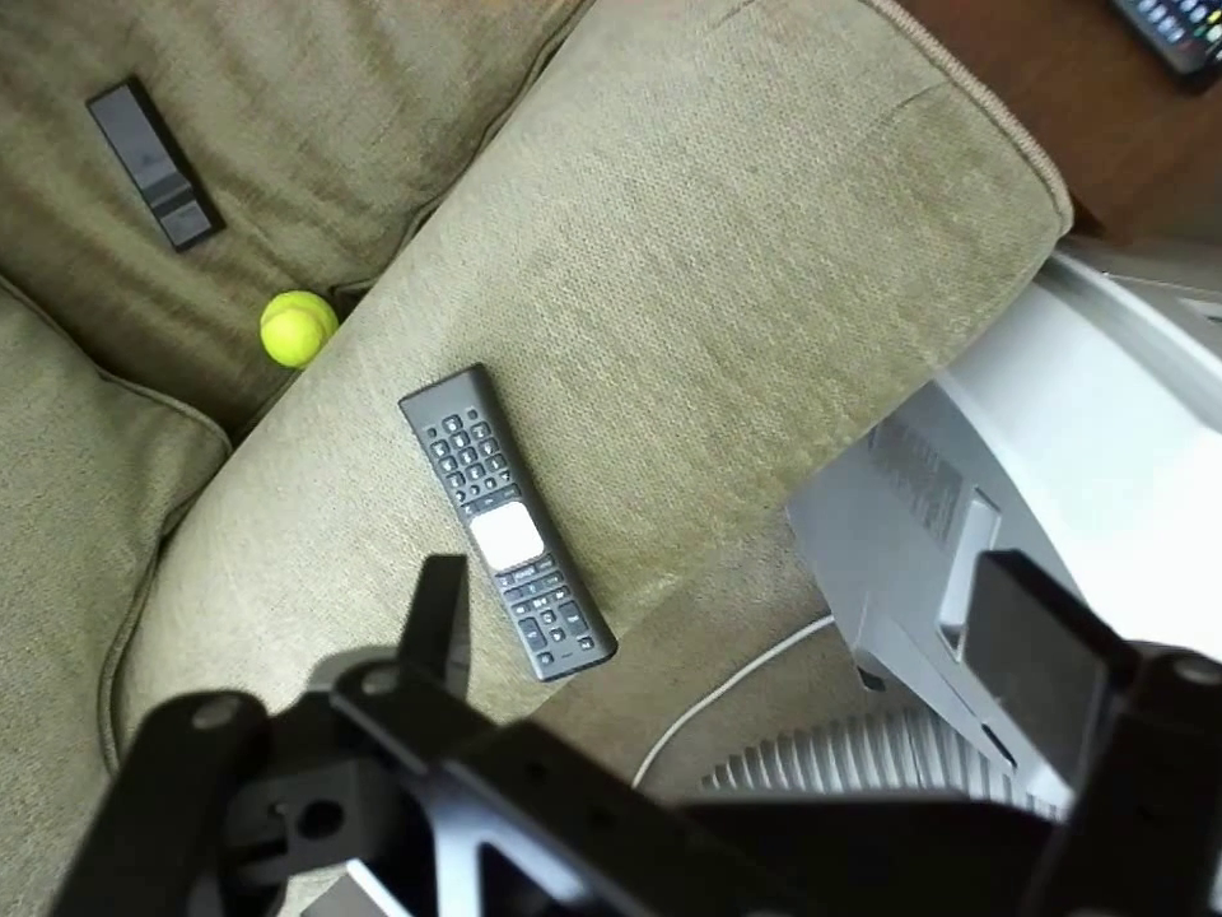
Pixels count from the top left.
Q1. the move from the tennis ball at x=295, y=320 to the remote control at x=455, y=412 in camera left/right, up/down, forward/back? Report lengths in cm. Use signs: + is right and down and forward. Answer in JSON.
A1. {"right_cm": 14.7, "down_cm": 8.5, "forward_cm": -22.5}

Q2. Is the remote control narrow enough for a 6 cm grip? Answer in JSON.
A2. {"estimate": true}

